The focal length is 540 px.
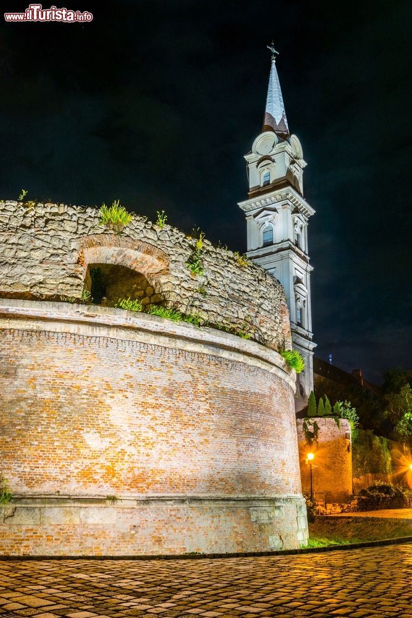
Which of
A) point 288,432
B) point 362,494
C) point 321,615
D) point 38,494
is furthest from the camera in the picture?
point 362,494

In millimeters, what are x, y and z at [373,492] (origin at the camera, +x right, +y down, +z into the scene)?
(8033, 8819, 25766)

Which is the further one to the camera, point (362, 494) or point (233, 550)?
point (362, 494)

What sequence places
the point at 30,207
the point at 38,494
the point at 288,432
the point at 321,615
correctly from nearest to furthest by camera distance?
the point at 321,615
the point at 38,494
the point at 30,207
the point at 288,432

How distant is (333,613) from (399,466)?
105ft

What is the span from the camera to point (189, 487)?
33.4ft

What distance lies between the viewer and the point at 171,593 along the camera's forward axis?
571 centimetres

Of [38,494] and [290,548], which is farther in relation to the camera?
[290,548]

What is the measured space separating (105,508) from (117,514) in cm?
24

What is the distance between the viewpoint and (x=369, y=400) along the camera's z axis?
1858 inches

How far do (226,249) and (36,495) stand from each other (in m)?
6.93

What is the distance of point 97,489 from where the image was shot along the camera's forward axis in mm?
9242

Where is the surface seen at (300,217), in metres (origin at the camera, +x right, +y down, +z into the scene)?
(9.51, -9.23, 54.00)

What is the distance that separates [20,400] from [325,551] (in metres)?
6.63

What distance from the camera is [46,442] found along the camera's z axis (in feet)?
30.1

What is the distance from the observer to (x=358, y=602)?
5.31m

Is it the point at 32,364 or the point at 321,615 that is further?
the point at 32,364

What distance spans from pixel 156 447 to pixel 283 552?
3.13 meters

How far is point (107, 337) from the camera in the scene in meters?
10.1

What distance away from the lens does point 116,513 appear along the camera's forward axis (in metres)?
9.20

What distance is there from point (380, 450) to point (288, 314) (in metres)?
19.8

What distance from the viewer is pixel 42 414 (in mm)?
9320

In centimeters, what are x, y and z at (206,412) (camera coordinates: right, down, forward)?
(0, 211, 1095)
